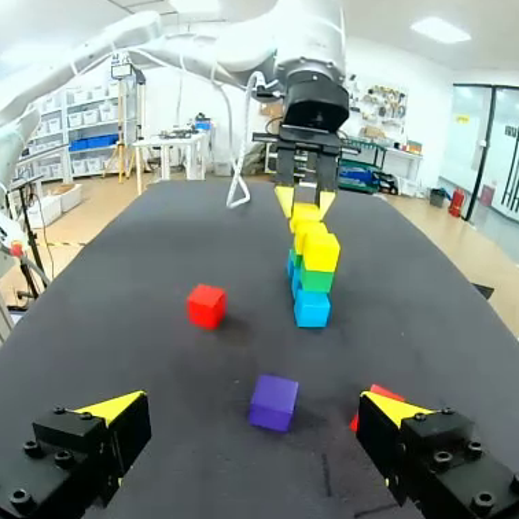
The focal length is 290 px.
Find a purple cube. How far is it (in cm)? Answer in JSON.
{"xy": [273, 402], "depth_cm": 19.0}
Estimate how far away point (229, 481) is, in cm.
16.6
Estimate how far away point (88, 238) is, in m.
2.32
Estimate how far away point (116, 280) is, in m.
0.35
